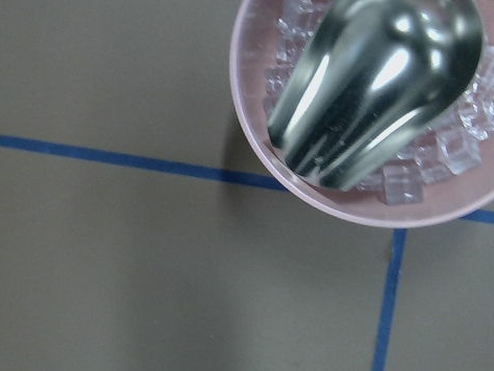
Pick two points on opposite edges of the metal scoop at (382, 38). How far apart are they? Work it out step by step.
Actual size ≈ 9.6 cm
Endpoints: (332, 7), (462, 90)
Size in pixels = √((462 - 332)² + (90 - 7)²) = 154 px
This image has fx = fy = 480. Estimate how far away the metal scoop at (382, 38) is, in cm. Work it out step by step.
Depth = focal length × actual size / size in pixels = 480 × 9.6 / 154 = 29.9 cm
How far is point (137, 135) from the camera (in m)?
0.393
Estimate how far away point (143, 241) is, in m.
0.390
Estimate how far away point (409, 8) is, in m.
0.298
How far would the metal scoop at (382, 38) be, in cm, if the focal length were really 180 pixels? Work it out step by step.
Depth = focal length × actual size / size in pixels = 180 × 9.6 / 154 = 11.2 cm
